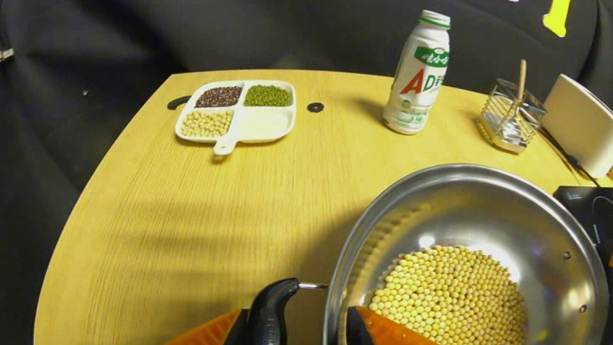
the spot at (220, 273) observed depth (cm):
20
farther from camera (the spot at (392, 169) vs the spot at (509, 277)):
spot at (392, 169)
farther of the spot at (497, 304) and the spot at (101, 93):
spot at (101, 93)
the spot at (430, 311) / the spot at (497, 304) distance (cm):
8
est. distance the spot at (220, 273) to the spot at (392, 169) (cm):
23
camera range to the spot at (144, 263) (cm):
20
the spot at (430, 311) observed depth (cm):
18
